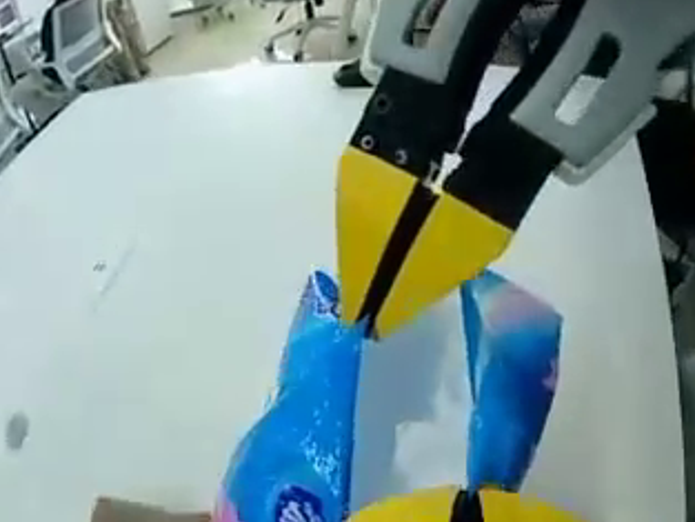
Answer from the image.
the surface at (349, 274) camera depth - 0.121m
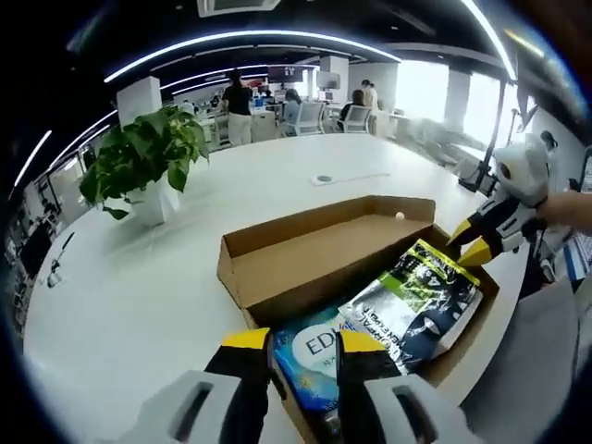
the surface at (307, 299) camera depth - 0.204m
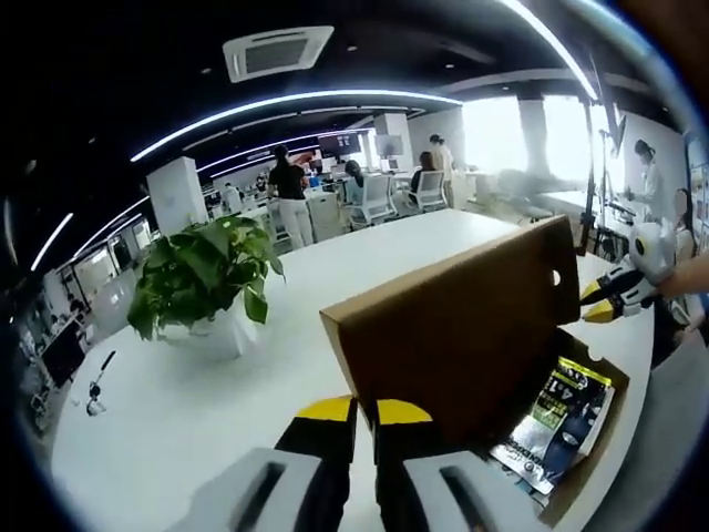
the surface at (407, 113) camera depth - 4.702m
